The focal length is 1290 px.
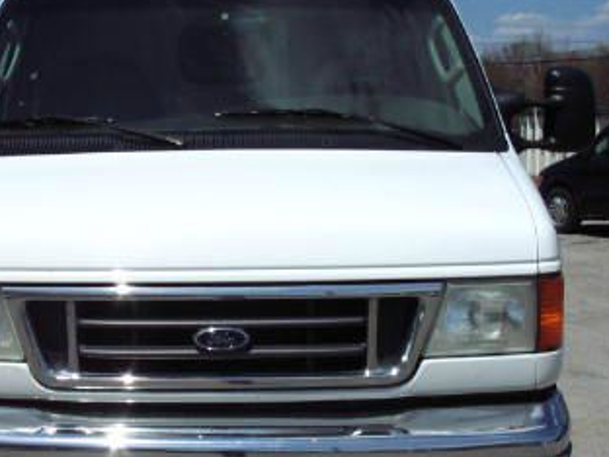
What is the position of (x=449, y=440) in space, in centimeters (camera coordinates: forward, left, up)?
(367, -41, -60)

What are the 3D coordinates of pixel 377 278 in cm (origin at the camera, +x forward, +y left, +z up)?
(369, -21, -14)

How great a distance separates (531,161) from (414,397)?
4360 cm

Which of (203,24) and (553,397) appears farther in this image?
(203,24)

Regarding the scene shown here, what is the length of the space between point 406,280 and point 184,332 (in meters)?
0.65

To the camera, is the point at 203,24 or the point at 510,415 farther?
the point at 203,24

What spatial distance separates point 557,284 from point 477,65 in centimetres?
135

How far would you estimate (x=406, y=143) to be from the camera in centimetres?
453

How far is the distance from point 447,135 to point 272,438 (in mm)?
1530

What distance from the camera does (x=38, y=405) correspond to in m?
3.72

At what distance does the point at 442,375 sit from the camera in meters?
3.72

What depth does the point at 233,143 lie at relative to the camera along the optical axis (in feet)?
14.6

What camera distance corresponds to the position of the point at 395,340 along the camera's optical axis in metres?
3.75

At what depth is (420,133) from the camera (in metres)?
4.64

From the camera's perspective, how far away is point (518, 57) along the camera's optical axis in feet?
245

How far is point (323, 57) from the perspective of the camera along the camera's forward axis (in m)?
4.92

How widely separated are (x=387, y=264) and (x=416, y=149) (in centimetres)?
90

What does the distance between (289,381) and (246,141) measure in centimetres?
108

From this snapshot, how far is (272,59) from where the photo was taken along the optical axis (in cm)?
489

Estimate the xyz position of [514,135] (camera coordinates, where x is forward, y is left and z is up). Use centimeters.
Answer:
(552, -88, 39)
